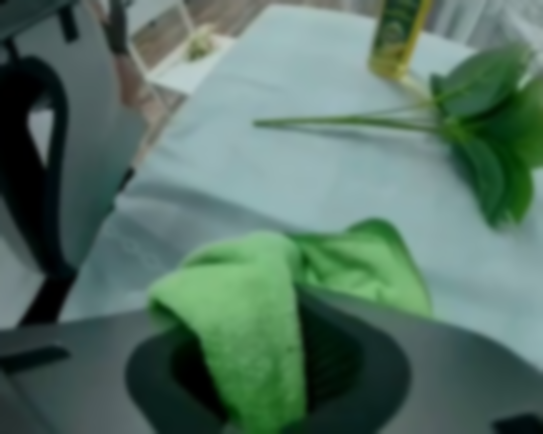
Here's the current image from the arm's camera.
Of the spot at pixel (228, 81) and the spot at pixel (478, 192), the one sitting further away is the spot at pixel (228, 81).
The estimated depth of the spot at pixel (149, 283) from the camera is 0.17 meters.
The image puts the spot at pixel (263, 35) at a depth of 0.27 meters.
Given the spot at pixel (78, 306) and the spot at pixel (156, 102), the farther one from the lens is the spot at pixel (156, 102).
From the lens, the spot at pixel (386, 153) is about 0.20 meters away.
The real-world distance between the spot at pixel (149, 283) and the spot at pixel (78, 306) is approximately 0.08 meters.
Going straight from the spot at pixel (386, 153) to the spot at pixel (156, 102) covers 1.68 meters.
